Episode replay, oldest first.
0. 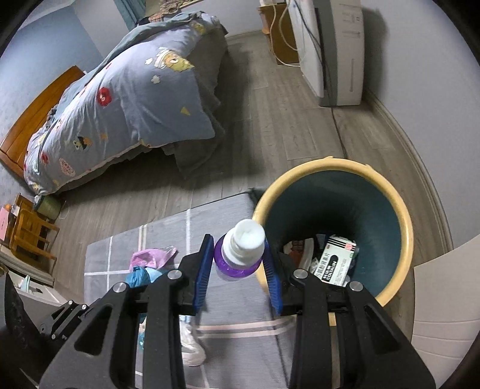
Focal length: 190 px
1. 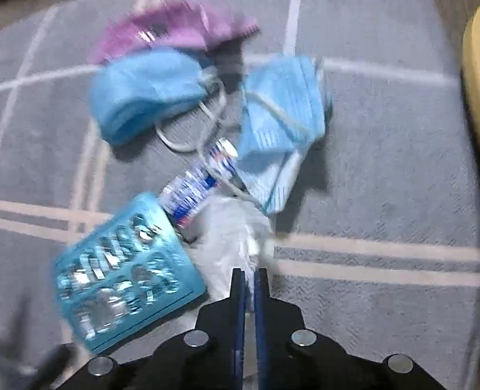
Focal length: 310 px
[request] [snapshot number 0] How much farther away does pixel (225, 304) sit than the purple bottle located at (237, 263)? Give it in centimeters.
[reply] 15.6 cm
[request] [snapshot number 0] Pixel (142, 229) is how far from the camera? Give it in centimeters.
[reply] 38.3 cm
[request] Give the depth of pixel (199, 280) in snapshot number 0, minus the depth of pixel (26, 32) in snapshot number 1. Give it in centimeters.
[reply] -16.1 cm
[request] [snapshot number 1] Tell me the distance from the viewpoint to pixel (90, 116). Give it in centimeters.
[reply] 20.4 cm
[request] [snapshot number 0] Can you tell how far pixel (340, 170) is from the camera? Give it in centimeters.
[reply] 28.4 cm
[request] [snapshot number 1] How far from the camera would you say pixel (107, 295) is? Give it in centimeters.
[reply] 16.5 cm
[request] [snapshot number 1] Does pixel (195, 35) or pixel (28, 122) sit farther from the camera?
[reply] pixel (28, 122)
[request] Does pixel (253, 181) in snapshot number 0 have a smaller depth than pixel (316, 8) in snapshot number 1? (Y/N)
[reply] N
